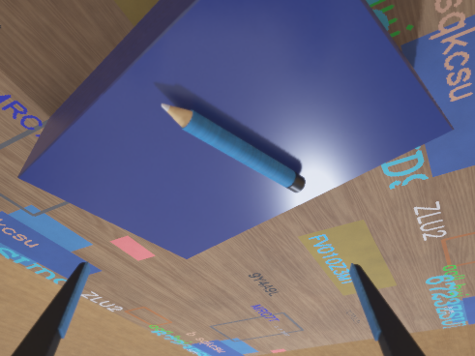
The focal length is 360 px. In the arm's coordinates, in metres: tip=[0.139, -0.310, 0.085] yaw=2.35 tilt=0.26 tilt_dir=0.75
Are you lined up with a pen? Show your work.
Pen: at (236, 148)
Where the gripper would land: (221, 152)
Offset right in the image ≈ 0.007 m
Offset up in the image ≈ 0.011 m
Image right, in the arm's axes = (cos(yaw), sin(yaw)) = (cos(2.35), sin(2.35)) = (-0.703, 0.711)
Image up, in the arm's axes = (-sin(yaw), cos(yaw)) = (-0.711, -0.703)
Move = offset right * image right + offset up * image up = 0.007 * (-0.703, 0.711) + 0.011 * (-0.711, -0.703) = (-0.013, -0.003) m
Target = tip + move = (0.139, -0.310) + (-0.013, -0.003) = (0.126, -0.313) m
Length of the move = sqrt((-0.013)^2 + (-0.003)^2) = 0.013 m
Lined up (within 0.02 m)? 0.013 < 0.02, so yes
